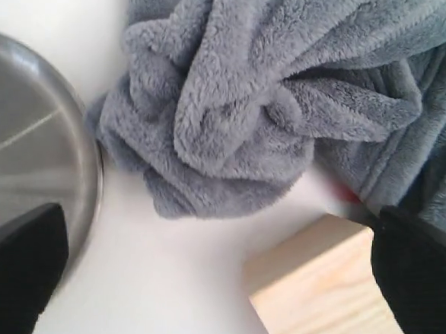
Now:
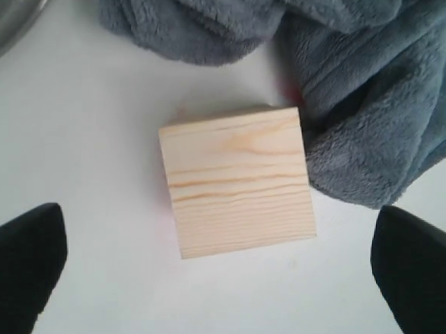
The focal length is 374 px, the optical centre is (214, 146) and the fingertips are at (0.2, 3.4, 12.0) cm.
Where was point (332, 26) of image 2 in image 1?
[368, 140]
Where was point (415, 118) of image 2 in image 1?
out of view
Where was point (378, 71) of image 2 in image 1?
[427, 158]
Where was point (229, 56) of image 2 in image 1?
[279, 193]
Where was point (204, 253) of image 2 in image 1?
out of view
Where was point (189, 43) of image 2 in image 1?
[243, 202]
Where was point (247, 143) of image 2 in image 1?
[337, 279]
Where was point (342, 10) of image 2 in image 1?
[370, 124]
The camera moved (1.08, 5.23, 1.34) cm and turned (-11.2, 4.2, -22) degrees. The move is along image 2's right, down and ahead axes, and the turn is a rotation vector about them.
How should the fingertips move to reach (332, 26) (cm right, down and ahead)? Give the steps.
In image 1: (368, 140)
Lens distortion: small
Corrected for the turn = (368, 140) rotated by (11.2, -4.2, 22) degrees = (343, 121)
Shift in y = 121 - 26 = 95 px
Pixels from centre = 121 - 146 = -25 px
Depth = (focal length * move down - pixels from centre * move ahead) / shift = (374 * 5.23 - (-25) * 1.34) / 95 = (1956.02 - (-33.5)) / 95 = 1989.52 / 95 = 20.9 cm
Right of the camera = (x - centre x) * depth / focal length = (332 - 214) * 20.9 / 374 = 6.6 cm
Down from the camera = (y - centre y) * depth / focal length = (26 - 146) * 20.9 / 374 = -6.7 cm
From the fingertips = (right, down, depth) - fingertips = (6.6, -6.7, 20.9) - (0.2, 3.4, 12.0) = (6.4, -10.1, 8.9) cm
Between the fingers? no
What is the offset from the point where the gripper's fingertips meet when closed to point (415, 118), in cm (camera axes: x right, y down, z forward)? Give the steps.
In image 1: out of view, so can't triangulate
Estimated depth ≈ 21.6 cm
Right of the camera = (x - centre x) * depth / focal length = (415 - 214) * 21.6 / 374 = 11.6 cm
Down from the camera = (y - centre y) * depth / focal length = (118 - 146) * 21.6 / 374 = -1.6 cm
From the fingertips = (right, down, depth) - fingertips = (11.6, -1.6, 21.6) - (0.2, 3.4, 12.0) = (11.4, -5.0, 9.6) cm
Between the fingers? no
